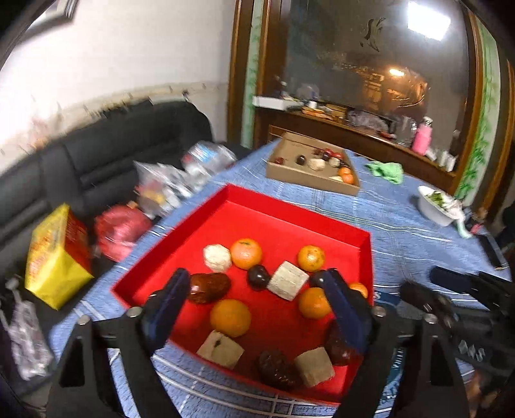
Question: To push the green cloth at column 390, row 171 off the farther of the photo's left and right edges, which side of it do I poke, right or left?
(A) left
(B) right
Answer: B

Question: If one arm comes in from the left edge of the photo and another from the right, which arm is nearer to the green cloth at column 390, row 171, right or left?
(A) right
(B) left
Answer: A

